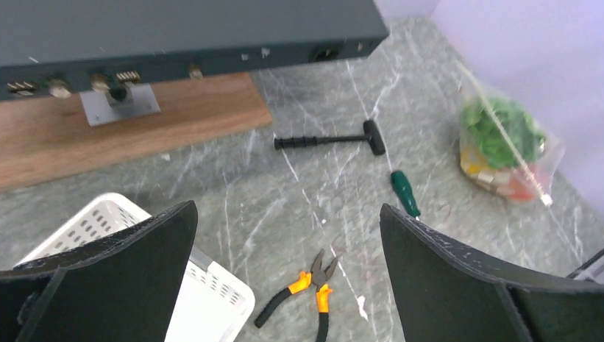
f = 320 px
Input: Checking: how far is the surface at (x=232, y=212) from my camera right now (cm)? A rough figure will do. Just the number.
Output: 46
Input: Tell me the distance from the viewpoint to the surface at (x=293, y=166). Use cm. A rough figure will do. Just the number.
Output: 53
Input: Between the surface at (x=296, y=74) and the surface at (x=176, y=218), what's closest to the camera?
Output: surface at (x=176, y=218)
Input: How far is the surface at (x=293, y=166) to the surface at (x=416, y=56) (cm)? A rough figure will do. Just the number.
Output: 48
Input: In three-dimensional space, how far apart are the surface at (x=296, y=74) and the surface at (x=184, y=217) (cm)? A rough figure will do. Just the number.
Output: 55
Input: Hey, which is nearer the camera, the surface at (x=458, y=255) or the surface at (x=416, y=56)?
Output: surface at (x=458, y=255)
